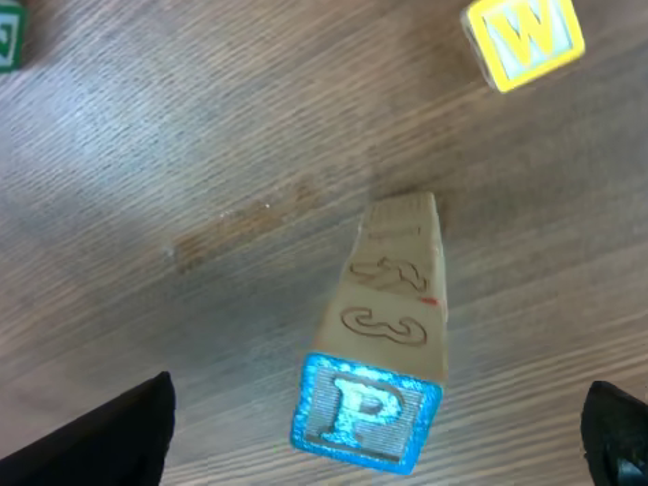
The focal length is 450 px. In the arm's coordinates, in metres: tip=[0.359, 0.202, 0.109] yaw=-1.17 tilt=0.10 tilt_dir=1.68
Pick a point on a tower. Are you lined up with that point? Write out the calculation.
Tower: pixel (393, 287)
Going straight down, the gripper lands at: (377, 401)
Gap right in the picture ≈ 0.001 m
Gap up in the picture ≈ 0.008 m
Picture right, in the arm's axes = (cos(yaw), sin(yaw)) = (cos(-1.17), sin(-1.17)) = (0.390, -0.921)
Picture up, in the arm's axes = (-sin(yaw), cos(yaw)) = (0.921, 0.390)
Move = gap right * picture right + gap up * picture up = 0.001 * (0.390, -0.921) + 0.008 * (0.921, 0.390) = (0.008, 0.002) m
New position = tip + move = (0.359, 0.202) + (0.008, 0.002) = (0.367, 0.204) m
Distance to move = sqrt(0.008^2 + 0.002^2) = 0.008 m
Lined up (within 0.02 m)? 0.008 < 0.02, so yes
